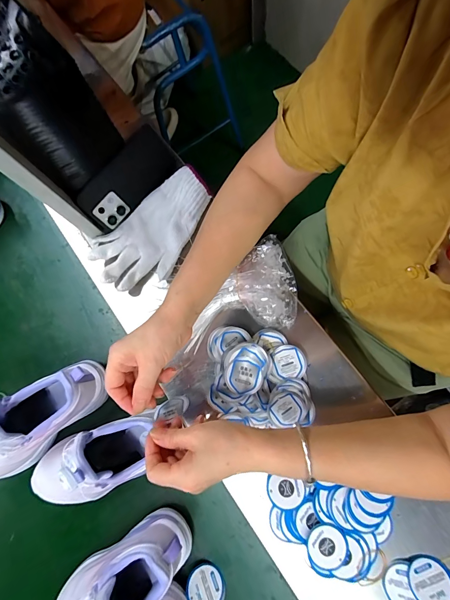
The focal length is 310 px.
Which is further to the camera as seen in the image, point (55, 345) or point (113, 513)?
point (55, 345)

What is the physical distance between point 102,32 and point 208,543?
1.075m

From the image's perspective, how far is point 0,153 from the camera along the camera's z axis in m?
0.311

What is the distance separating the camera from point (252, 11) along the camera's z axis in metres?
1.305

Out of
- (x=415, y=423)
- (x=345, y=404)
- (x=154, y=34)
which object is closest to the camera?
(x=415, y=423)

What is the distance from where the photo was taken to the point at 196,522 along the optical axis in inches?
17.05

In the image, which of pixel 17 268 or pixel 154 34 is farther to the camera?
pixel 154 34

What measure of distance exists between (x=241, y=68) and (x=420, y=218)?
5.401 feet

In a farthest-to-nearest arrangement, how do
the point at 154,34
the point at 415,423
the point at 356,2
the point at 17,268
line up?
1. the point at 154,34
2. the point at 17,268
3. the point at 415,423
4. the point at 356,2

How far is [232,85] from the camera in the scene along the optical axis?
1.570 m

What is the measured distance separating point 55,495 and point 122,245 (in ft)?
1.185

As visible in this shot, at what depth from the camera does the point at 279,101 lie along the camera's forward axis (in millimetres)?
314

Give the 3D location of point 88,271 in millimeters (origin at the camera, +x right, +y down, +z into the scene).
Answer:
(-229, -48, 517)

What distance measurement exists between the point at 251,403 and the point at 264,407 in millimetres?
19

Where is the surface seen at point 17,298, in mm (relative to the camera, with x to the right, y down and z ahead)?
(-360, -2, 533)

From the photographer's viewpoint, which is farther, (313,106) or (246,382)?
(246,382)

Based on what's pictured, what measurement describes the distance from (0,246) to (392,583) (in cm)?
76.3

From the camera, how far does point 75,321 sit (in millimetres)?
511

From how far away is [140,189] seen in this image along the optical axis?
50.2cm

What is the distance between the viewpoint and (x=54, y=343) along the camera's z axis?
504 mm

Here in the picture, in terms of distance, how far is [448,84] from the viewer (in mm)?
196

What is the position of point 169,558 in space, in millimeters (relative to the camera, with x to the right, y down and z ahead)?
(-63, 292, 345)

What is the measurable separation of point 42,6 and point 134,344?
90.0 centimetres
